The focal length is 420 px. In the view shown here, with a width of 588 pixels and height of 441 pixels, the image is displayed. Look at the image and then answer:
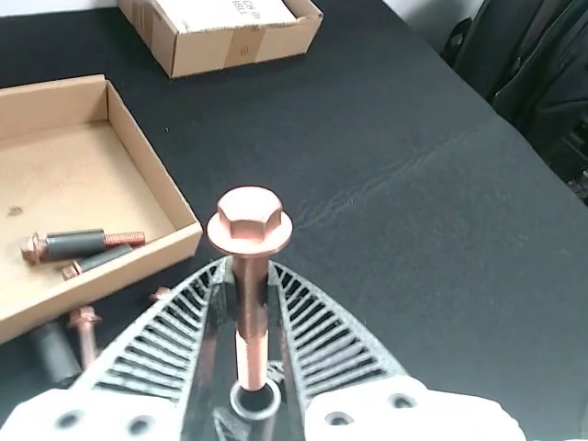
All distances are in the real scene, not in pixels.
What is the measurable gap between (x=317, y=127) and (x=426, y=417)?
1.386 feet

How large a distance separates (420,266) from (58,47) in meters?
0.40

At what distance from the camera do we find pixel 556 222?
54.5cm

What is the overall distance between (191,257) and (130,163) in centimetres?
9.5

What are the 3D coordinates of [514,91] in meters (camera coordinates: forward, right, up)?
(0.981, 0.534, 0.285)

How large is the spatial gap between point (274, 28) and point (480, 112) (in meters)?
0.36

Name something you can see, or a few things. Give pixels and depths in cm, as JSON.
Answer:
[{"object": "bolt", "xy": [249, 225], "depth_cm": 10.6}]

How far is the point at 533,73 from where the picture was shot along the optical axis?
0.95m

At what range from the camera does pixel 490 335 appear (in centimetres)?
39.1

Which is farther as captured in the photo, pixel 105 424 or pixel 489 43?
pixel 489 43

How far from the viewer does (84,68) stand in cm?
39.2

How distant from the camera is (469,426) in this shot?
7.0cm

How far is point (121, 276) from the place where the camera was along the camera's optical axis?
0.883 feet

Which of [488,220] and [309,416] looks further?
[488,220]

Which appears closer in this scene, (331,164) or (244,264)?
(244,264)

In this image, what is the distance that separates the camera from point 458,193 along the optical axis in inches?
19.74

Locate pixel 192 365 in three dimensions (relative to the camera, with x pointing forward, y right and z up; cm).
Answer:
(9.0, -2.0, -3.3)

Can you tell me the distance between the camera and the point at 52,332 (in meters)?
0.25
